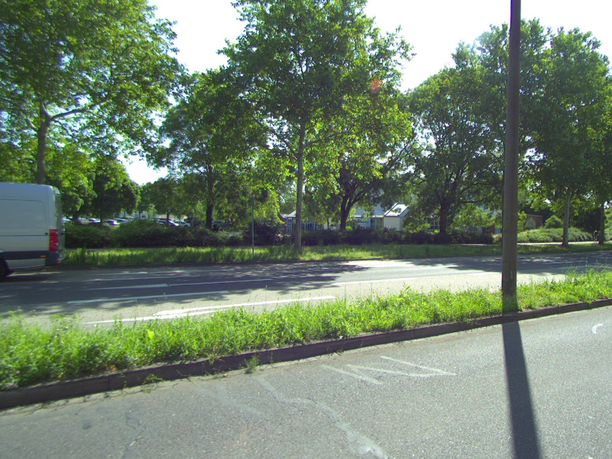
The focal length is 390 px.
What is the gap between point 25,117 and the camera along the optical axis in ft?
54.2

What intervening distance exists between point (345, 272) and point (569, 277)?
6.94m

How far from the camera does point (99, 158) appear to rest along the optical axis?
19.1m

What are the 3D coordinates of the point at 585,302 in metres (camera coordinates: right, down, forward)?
(6.06, 1.53, 8.04)

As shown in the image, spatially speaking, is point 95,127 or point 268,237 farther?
point 268,237

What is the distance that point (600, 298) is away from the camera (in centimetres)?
840

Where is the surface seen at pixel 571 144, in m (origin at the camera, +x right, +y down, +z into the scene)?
(19.70, -6.05, 27.56)

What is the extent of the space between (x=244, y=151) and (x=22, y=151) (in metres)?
10.8

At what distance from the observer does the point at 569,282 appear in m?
9.74

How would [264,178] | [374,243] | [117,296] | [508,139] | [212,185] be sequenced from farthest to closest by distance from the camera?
[212,185] → [374,243] → [264,178] → [117,296] → [508,139]

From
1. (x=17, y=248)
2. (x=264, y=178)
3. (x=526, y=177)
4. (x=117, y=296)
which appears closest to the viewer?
(x=117, y=296)

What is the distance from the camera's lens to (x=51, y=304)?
8.01m

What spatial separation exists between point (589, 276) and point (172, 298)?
11.1 meters

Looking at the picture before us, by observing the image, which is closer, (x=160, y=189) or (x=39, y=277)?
(x=39, y=277)

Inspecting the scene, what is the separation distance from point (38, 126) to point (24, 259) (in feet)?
33.0

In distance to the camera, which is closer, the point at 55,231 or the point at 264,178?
the point at 55,231

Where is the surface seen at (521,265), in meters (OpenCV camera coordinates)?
(10.11, 1.61, 17.60)

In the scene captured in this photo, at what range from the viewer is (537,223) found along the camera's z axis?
67246mm

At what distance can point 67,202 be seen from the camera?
1134 centimetres

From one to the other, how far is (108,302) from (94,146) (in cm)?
1452

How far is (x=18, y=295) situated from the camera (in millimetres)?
8930

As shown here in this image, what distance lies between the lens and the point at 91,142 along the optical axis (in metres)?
19.2

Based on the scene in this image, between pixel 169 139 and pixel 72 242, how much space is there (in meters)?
20.5
